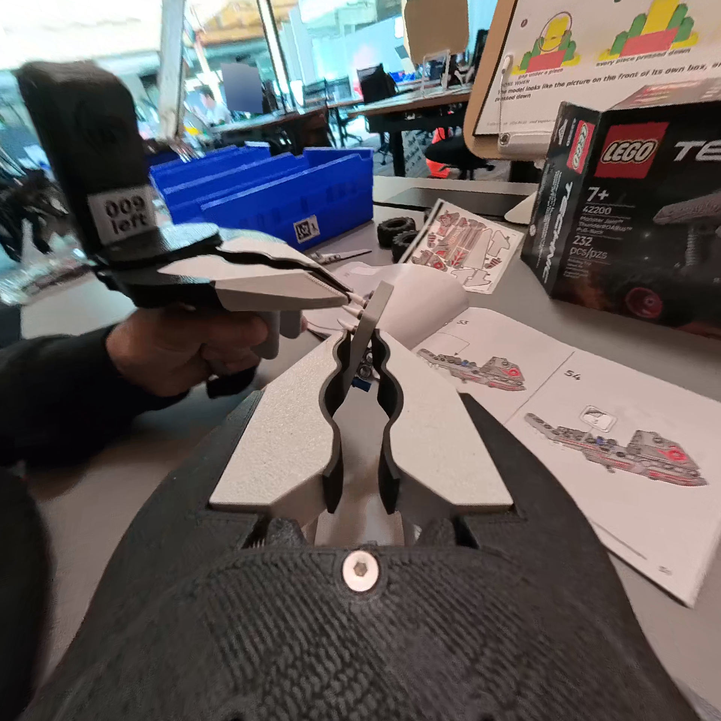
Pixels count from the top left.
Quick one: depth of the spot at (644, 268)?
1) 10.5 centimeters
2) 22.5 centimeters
2
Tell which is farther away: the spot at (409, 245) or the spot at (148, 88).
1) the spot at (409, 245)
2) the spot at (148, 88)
2
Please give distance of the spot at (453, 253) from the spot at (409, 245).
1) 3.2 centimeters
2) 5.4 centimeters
2
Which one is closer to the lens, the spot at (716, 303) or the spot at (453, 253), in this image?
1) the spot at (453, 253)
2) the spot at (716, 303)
2
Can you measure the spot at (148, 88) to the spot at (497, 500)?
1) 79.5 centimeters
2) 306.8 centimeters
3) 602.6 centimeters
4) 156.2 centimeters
3
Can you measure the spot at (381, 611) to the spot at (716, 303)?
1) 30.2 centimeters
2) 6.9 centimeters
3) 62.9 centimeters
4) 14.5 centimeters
1
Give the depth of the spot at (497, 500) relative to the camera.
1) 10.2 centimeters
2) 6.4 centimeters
2
